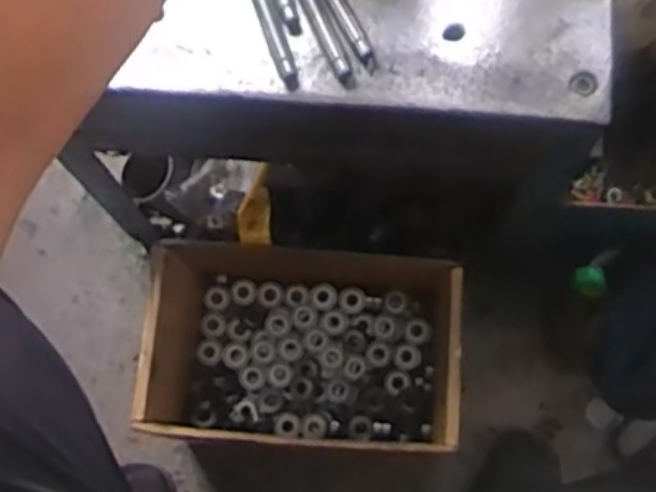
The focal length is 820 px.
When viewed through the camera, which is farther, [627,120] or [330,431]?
[330,431]

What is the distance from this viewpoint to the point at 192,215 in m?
0.944

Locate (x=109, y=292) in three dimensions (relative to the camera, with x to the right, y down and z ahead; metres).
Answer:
(-0.264, 0.056, 1.002)

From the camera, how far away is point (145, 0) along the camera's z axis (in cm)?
31.0

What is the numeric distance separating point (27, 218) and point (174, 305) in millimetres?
309

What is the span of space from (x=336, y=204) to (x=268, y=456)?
0.980 ft

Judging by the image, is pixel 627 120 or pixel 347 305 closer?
pixel 627 120

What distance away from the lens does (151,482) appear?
2.955ft

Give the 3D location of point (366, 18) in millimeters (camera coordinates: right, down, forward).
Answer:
(29, -171, 613)

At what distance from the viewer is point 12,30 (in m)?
0.258

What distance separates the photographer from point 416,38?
0.612 meters

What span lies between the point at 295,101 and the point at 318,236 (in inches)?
14.27

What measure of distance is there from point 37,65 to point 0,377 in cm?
40.5

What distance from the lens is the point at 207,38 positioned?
24.08 inches

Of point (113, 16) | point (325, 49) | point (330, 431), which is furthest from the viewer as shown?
point (330, 431)

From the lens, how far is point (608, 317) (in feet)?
2.636

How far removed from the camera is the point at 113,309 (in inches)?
39.08

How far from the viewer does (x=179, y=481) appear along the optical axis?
0.931m

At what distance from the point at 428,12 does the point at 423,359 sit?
16.66 inches

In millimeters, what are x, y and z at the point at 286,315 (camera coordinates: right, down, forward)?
(-48, 81, 953)

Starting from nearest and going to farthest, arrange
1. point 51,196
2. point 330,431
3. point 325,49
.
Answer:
point 325,49
point 330,431
point 51,196

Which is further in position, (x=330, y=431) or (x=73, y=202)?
(x=73, y=202)

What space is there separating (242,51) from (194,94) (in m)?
0.048
